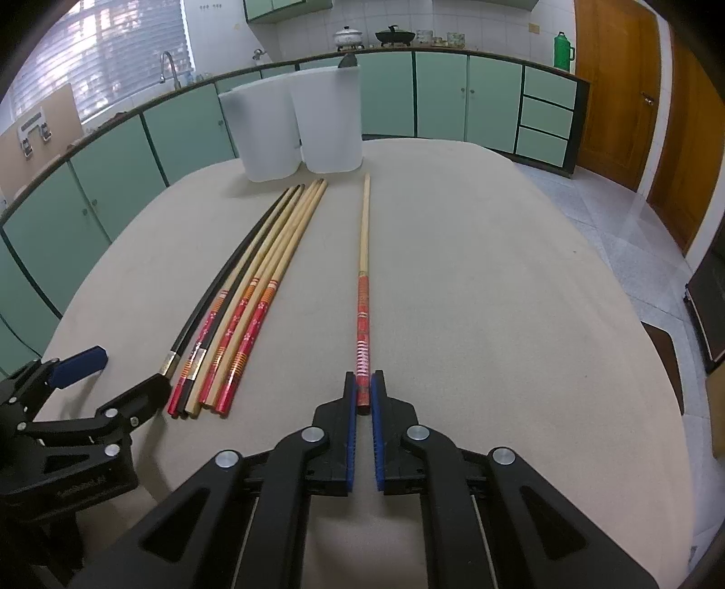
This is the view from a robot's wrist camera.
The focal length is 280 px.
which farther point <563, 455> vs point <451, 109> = point <451, 109>
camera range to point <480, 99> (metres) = 1.347
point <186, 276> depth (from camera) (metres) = 0.195
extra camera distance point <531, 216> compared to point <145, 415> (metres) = 0.105
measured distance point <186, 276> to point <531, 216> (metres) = 0.303
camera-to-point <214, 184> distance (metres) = 0.327
